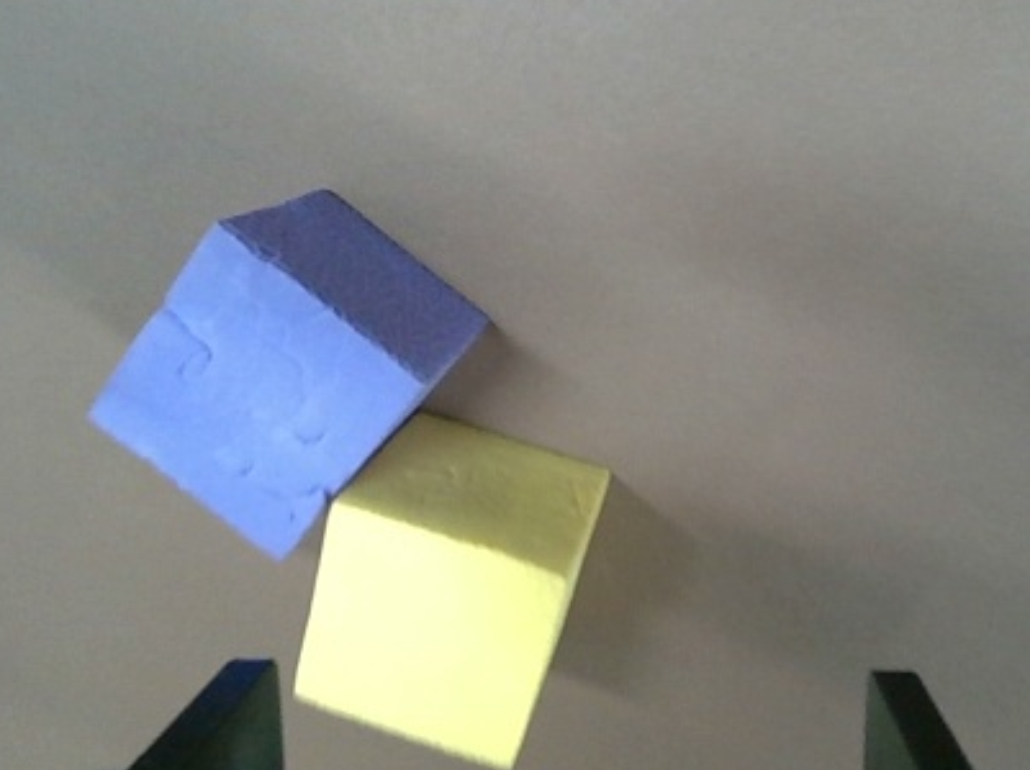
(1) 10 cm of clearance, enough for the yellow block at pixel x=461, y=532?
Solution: Yes.
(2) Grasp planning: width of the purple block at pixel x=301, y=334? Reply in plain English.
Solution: About 5.8 cm across.
